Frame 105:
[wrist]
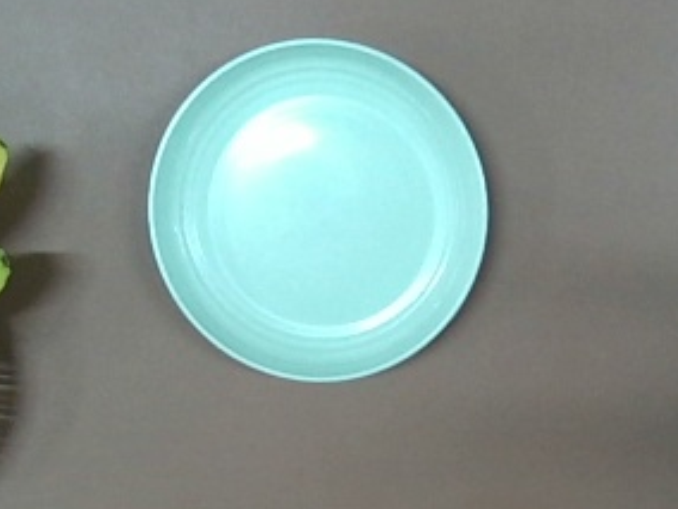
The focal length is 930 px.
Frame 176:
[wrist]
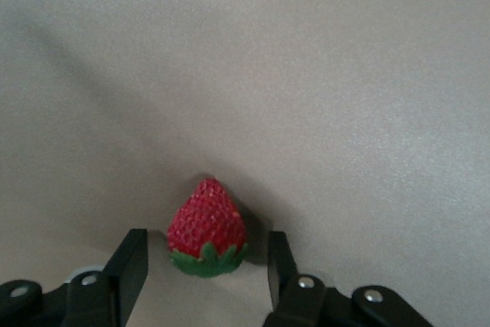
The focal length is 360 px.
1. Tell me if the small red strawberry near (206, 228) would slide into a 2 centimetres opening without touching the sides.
no
